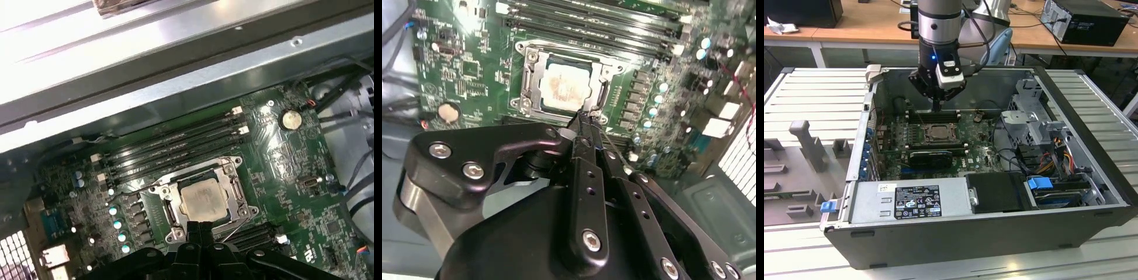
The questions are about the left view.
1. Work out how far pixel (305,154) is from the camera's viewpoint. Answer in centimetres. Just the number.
24.4
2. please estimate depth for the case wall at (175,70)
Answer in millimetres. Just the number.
95
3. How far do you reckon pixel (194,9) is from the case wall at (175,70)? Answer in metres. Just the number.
0.216
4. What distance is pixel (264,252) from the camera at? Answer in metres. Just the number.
0.107
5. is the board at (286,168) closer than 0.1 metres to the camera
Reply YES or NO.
NO
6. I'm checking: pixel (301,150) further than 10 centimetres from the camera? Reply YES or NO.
YES
